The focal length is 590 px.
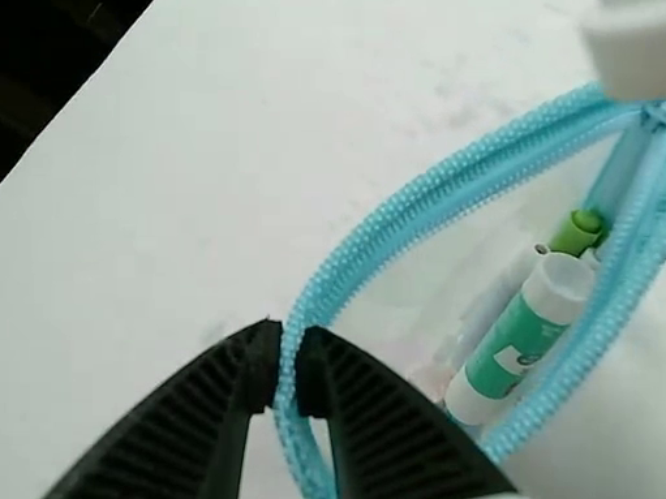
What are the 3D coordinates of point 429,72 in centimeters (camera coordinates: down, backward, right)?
(-11.5, -38.4, 6.2)

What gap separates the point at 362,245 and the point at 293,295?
0.792 feet

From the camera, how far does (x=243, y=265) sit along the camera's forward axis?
39.9 centimetres

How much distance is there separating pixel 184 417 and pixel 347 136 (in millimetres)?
316

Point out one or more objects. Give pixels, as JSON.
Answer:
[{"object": "green label", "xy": [516, 349]}, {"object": "green-capped pen", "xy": [584, 223]}]

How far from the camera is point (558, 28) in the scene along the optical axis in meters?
0.357

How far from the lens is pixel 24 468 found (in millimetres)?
423

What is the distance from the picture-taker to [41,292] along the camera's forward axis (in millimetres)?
464

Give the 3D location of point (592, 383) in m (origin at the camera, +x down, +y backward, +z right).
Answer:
(0.067, -0.297, 0.129)

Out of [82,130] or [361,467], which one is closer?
[361,467]

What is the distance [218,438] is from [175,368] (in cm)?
31.8

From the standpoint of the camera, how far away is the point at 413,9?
1.321 ft

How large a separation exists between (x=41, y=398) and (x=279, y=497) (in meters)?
0.210

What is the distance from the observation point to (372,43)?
408 millimetres

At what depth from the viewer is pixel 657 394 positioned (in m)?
0.285

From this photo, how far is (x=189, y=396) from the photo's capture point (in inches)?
4.16

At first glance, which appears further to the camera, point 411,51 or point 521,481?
point 411,51

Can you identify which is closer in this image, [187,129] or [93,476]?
[93,476]
